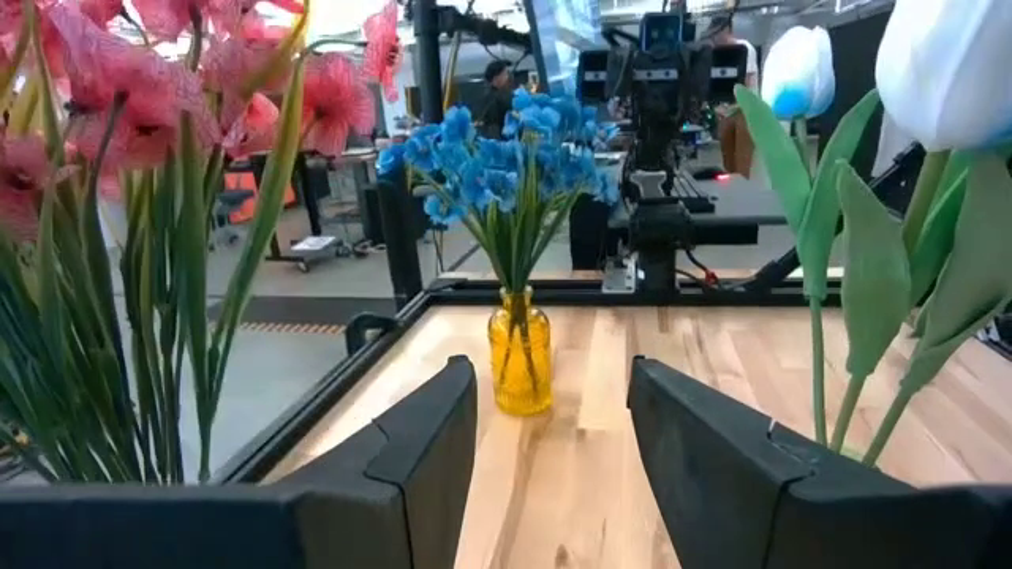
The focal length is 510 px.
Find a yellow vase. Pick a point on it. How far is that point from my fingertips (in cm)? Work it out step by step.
Where the fingertips would meet: at (557, 378), depth: about 11.0 cm
Yellow vase: at (517, 323), depth: about 51.2 cm
Forward = object depth - fingertip depth = 51.2 - 11.0 = 40.2 cm
Right of the fingertips: about -0.3 cm
Down from the fingertips: about 1.5 cm
Straight-line distance = sqrt(forward^2 + right^2 + down^2) = sqrt(40.2^2 + (-0.3)^2 + 1.5^2) = 40.2 cm
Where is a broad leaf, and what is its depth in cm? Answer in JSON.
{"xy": [876, 275], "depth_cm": 14.6}
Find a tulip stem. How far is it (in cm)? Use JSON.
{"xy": [914, 226], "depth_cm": 15.0}
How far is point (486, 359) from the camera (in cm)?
64.9
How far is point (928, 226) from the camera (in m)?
0.148
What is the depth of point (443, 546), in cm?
7.7
